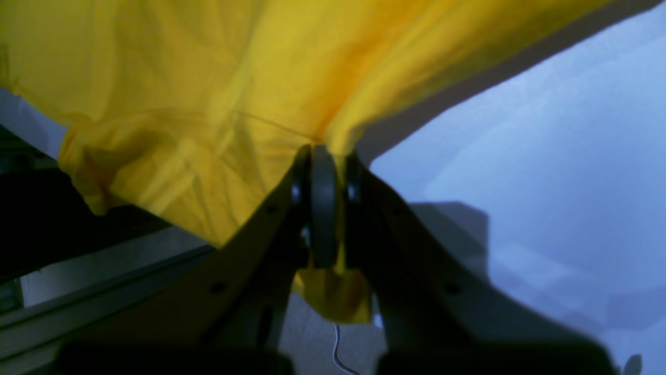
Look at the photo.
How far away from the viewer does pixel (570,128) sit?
92 millimeters
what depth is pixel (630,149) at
86 millimeters
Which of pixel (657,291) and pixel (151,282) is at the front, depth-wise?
Pixel (657,291)
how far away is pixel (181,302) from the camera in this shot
54 millimeters
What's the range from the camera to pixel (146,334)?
47 millimeters
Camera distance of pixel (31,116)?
238 millimeters
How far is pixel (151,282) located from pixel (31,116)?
172 millimeters
